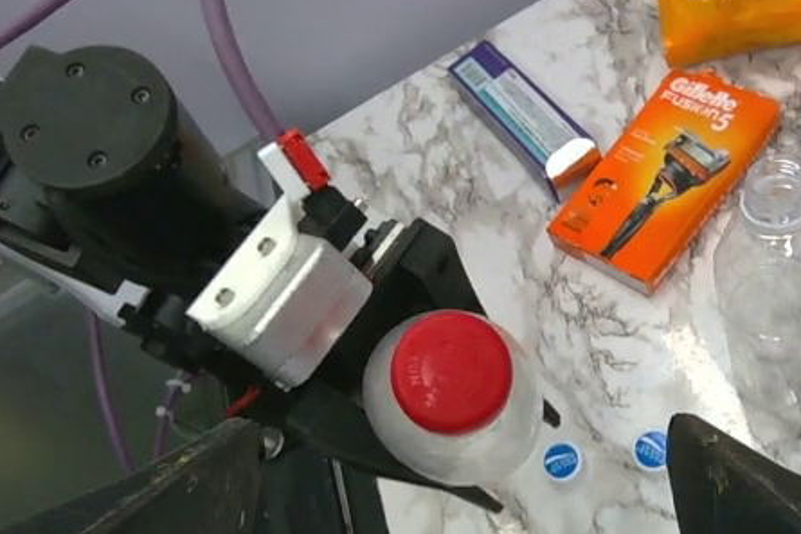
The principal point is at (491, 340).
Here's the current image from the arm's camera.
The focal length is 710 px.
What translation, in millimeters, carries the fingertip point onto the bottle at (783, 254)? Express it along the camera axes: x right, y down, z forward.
(136, -58, 163)

